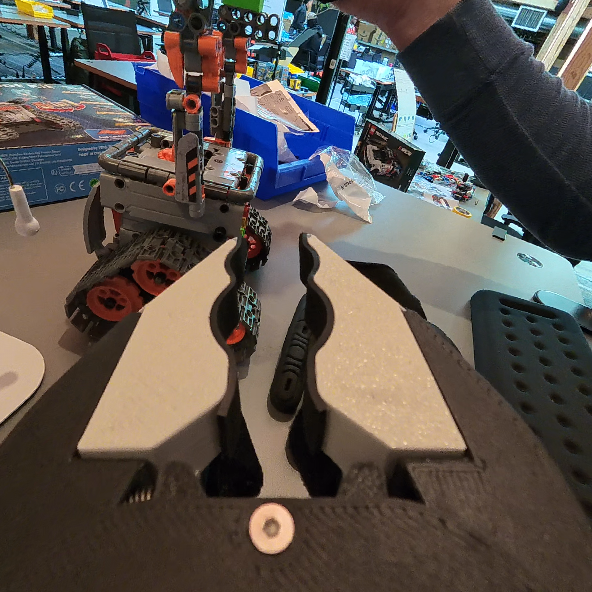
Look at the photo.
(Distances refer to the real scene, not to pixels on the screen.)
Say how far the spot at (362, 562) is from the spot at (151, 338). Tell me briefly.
Just about 0.061 m.
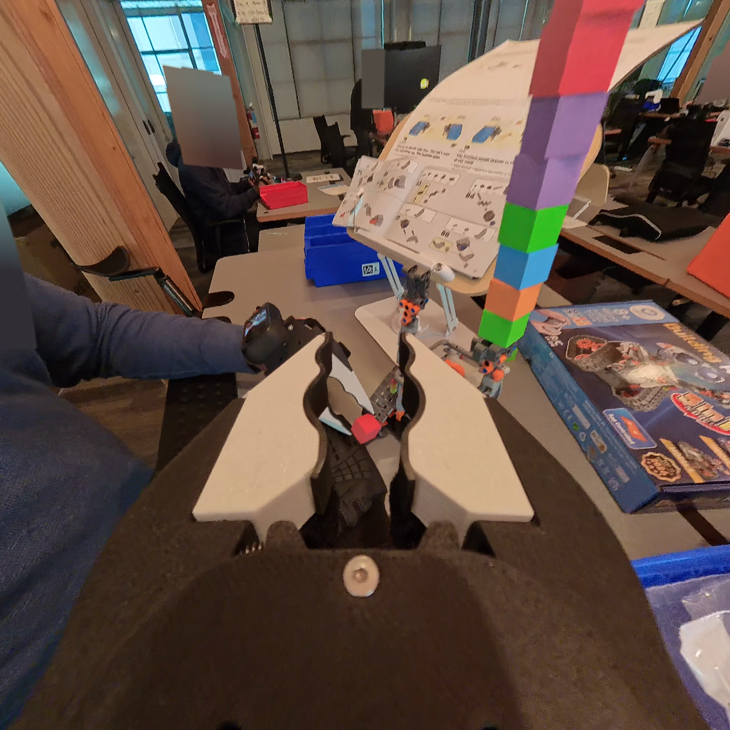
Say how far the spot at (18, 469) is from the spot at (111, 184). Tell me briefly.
Just about 0.718 m.
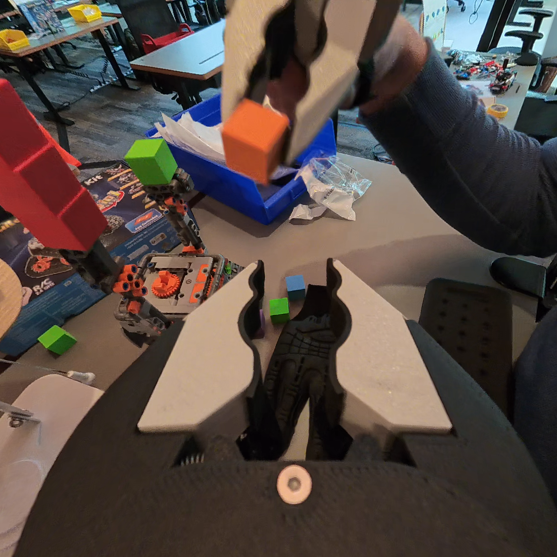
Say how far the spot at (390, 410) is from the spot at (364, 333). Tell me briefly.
Just about 0.027 m.
